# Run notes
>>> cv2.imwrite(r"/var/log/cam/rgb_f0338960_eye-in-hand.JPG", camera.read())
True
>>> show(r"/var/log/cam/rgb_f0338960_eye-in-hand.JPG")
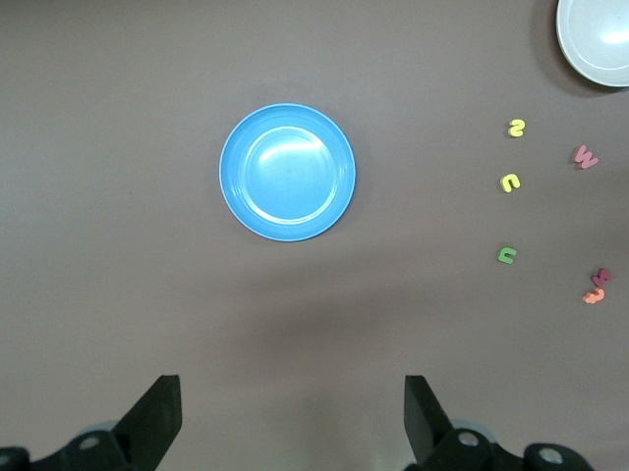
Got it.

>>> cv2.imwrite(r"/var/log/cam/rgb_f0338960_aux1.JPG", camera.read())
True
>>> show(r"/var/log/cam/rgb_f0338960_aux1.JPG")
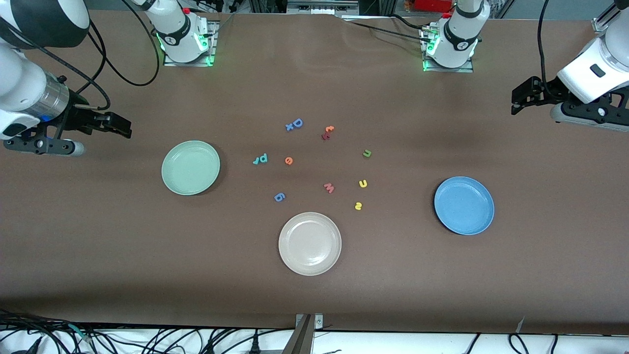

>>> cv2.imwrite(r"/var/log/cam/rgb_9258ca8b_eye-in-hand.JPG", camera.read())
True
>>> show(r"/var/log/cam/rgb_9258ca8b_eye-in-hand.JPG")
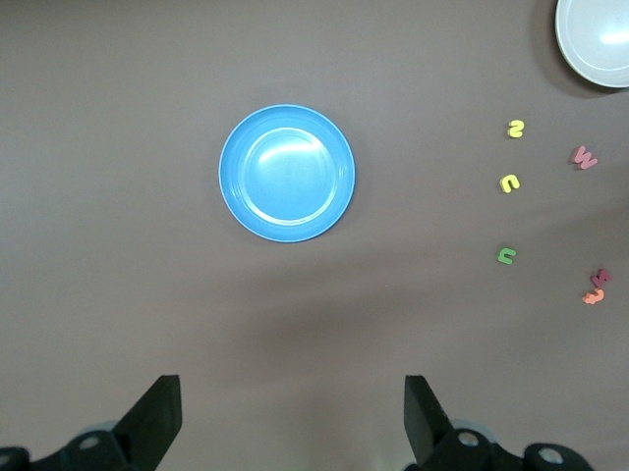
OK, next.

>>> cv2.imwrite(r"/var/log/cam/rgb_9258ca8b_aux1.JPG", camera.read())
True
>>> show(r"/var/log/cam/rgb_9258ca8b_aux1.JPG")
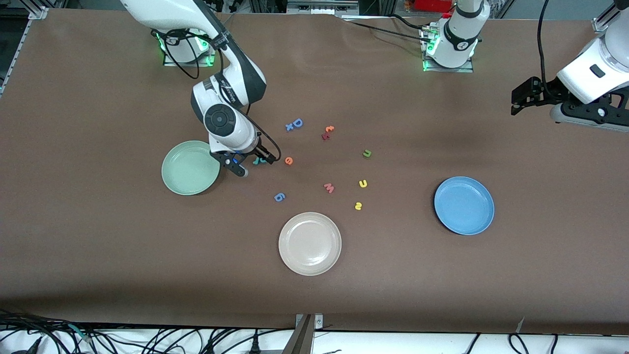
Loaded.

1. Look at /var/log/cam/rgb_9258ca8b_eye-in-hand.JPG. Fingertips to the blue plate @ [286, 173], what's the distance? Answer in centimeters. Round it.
Approximately 44 cm
